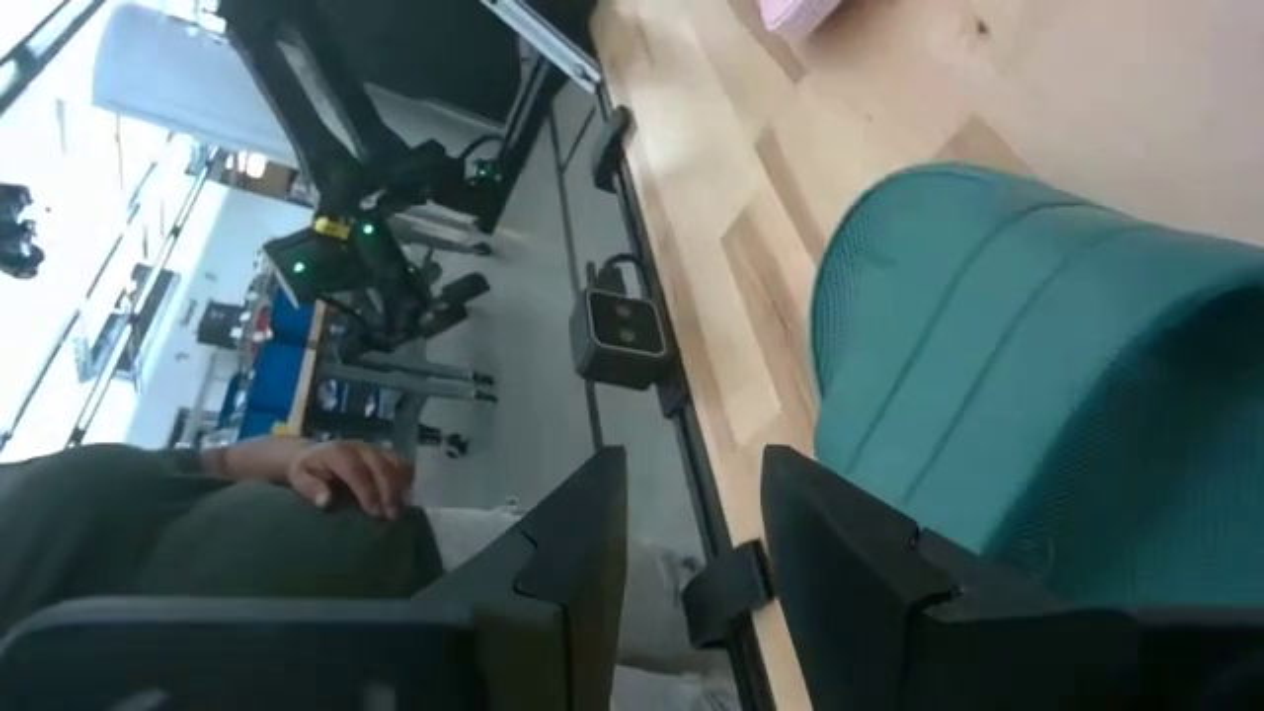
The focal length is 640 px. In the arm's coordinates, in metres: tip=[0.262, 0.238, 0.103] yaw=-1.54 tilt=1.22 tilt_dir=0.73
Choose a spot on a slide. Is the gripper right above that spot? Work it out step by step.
Slide: pixel (1047, 376)
Where the gripper would land: (922, 506)
Error right in the image ≈ 0.032 m
Error up in the image ≈ 0.018 m
Image right, in the arm's axes = (cos(yaw), sin(yaw)) = (cos(-1.54), sin(-1.54)) = (0.031, -1.000)
Image up, in the arm's axes = (-sin(yaw), cos(yaw)) = (1.000, 0.031)
Move = error right · image right + error up · image up = 0.032 · (0.031, -1.000) + 0.018 · (1.000, 0.031) = (0.019, -0.031) m
New position = tip + move = (0.262, 0.238) + (0.019, -0.031) = (0.281, 0.207) m
Distance to move = √(0.019² + (-0.031)²) = 0.036 m
Lined up (within 0.02 m)? 0.036 ≥ 0.02, so no
